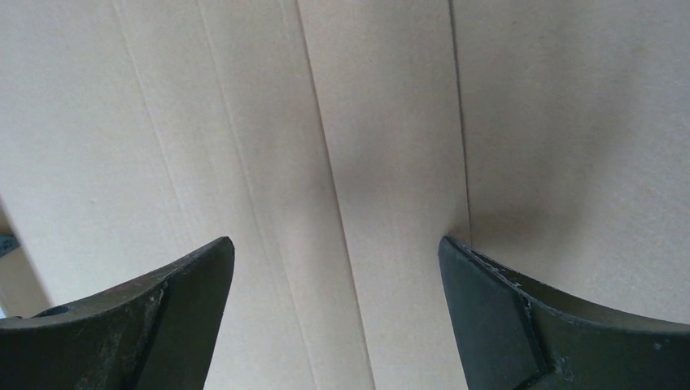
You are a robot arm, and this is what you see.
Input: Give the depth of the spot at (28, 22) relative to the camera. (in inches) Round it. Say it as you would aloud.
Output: Seven inches.
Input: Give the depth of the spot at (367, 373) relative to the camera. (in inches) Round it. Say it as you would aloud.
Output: Eight inches.
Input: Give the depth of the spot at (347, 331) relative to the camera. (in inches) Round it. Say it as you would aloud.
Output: Seven inches.
